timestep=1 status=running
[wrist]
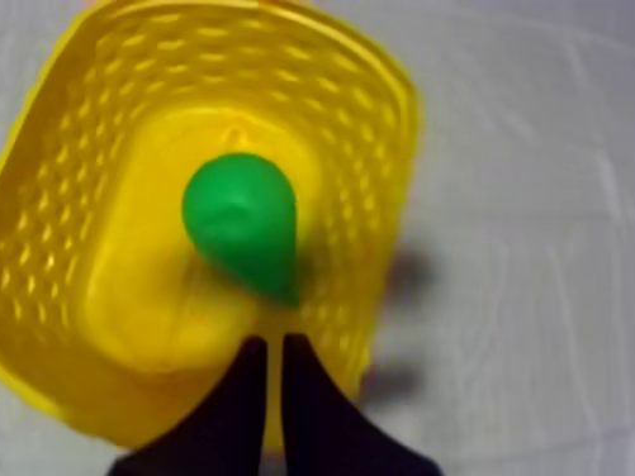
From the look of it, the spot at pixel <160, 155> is 0.304 m from the camera.
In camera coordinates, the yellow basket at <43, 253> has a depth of 0.235 m.
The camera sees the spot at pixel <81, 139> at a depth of 0.248 m.
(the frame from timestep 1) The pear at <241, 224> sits 0.254 m from the camera.
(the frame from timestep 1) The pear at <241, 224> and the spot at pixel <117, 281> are 0.093 m apart.
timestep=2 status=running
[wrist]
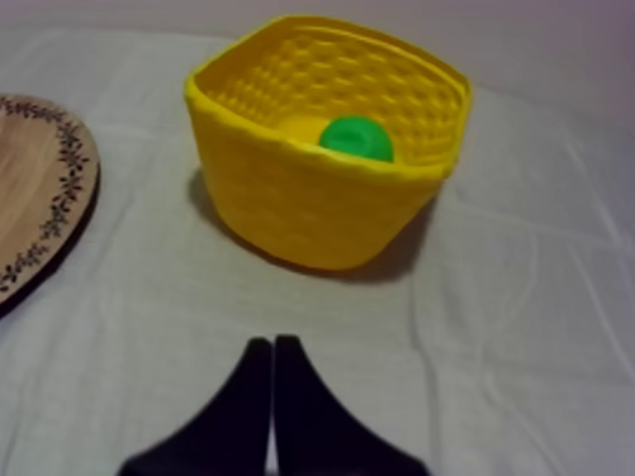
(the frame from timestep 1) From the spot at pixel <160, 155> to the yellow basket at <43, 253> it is 0.103 m.
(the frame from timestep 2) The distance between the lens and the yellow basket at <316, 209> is 0.294 m.
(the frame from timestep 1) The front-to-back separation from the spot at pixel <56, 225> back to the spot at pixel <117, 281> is 0.038 m.
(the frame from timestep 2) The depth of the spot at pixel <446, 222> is 0.412 m.
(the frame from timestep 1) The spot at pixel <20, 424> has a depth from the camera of 0.252 m.
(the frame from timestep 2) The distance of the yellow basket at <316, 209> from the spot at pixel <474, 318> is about 0.146 m.
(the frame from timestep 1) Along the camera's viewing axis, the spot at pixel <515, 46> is 0.376 m out.
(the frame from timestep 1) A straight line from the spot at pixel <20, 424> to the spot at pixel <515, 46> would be 0.470 m long.
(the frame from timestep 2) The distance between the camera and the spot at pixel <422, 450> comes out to 0.265 m.
